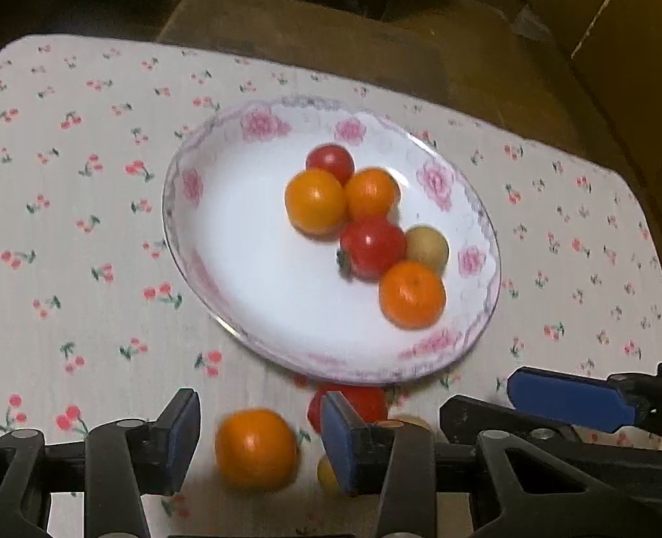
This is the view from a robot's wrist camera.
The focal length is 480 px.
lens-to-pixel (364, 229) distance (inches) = 10
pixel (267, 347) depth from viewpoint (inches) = 8
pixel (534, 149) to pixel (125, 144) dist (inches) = 13
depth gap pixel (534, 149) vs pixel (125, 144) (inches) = 4
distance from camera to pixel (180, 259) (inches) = 8
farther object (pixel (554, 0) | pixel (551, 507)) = pixel (554, 0)
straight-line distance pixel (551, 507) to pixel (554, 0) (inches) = 54
